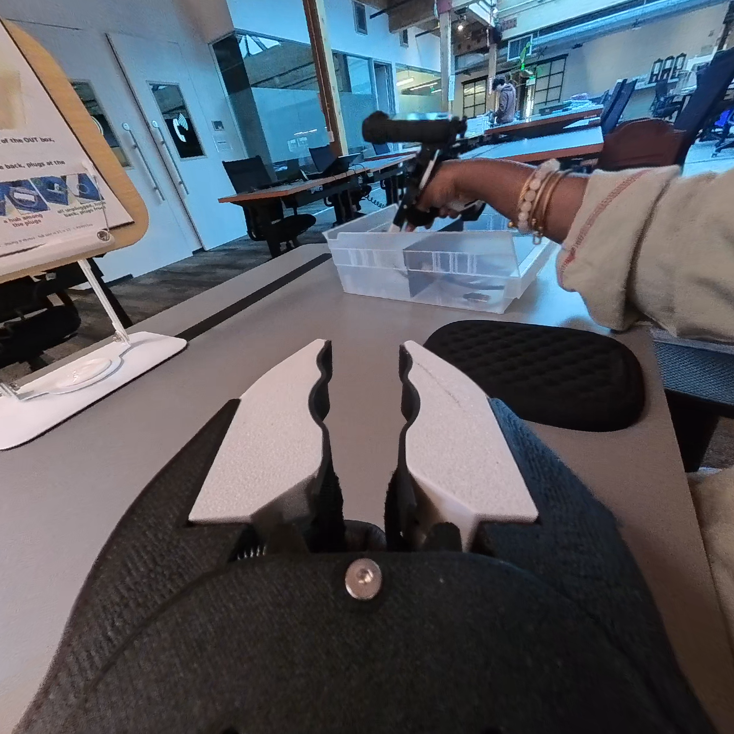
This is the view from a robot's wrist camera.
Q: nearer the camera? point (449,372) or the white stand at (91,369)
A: I'd say point (449,372).
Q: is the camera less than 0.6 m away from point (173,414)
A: Yes.
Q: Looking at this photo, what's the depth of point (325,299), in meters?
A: Depth: 0.526 m.
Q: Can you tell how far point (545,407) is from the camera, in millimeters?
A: Approximately 234 mm.
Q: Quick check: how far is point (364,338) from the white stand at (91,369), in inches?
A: It comes to 14.8 in.
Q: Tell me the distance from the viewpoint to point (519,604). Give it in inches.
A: 1.8 in, roughly.
